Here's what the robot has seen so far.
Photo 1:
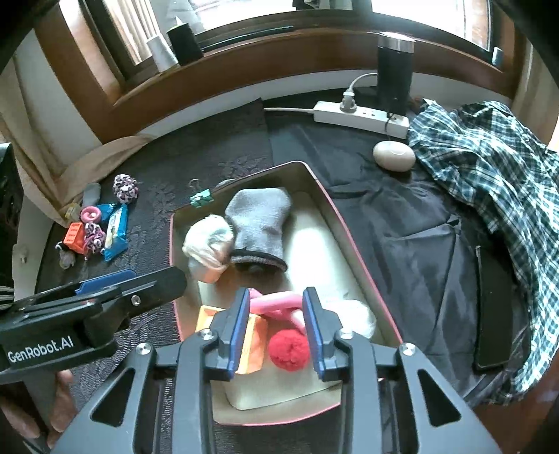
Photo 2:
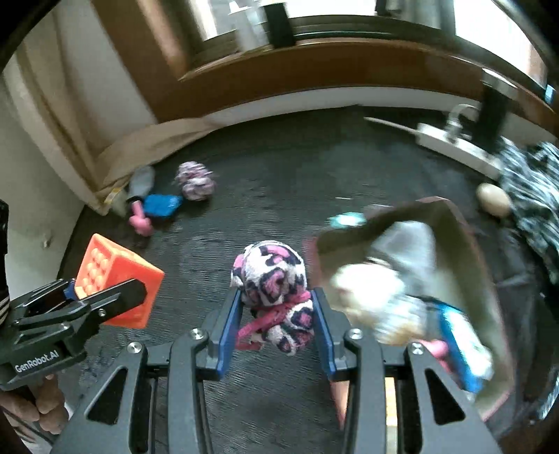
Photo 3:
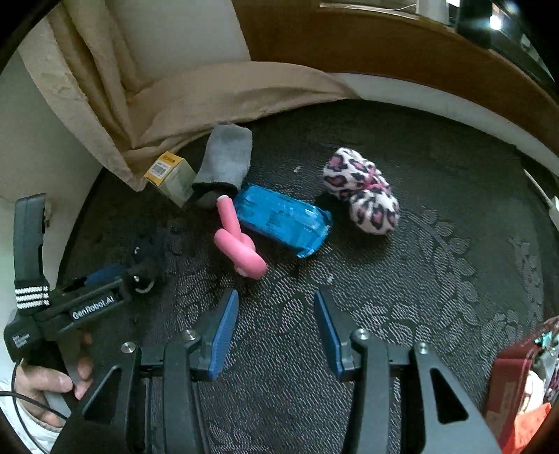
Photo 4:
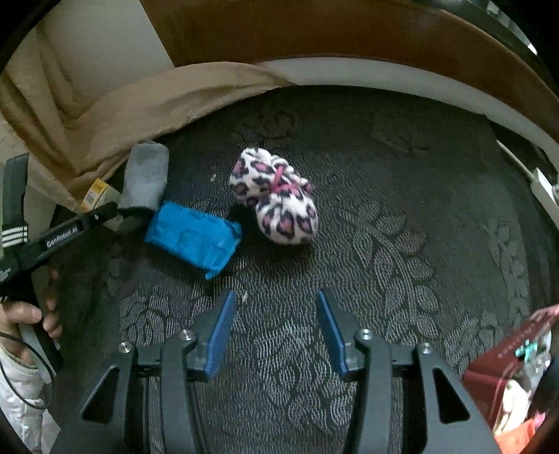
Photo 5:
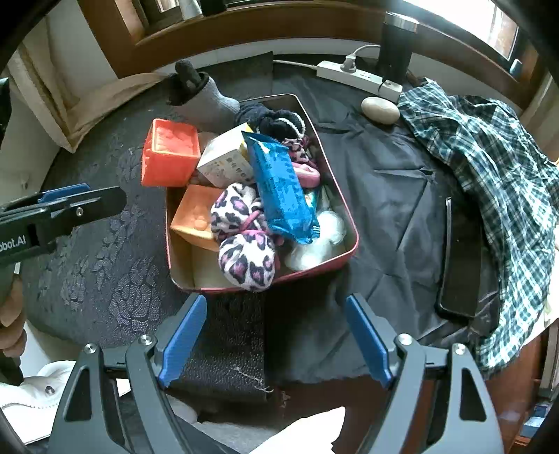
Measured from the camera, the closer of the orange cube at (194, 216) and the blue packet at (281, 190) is the blue packet.
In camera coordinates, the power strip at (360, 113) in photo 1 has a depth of 33.9 cm.
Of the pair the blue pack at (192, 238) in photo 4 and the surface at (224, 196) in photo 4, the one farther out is the surface at (224, 196) in photo 4.
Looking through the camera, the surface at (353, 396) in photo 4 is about 11.9 cm away.
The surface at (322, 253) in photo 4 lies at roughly 16.0 cm from the camera.
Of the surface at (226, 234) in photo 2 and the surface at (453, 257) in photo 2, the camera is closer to the surface at (453, 257) in photo 2.
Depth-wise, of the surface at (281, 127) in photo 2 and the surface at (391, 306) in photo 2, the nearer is the surface at (391, 306) in photo 2.
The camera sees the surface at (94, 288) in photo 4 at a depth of 19.5 cm.
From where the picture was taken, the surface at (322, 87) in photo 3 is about 25.7 cm away.
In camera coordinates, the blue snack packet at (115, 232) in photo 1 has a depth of 31.1 cm.
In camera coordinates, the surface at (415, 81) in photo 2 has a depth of 30.7 cm.
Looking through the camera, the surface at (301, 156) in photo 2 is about 35.1 cm away.
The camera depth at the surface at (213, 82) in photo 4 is 23.3 cm.
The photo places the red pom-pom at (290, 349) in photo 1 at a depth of 16.7 cm.
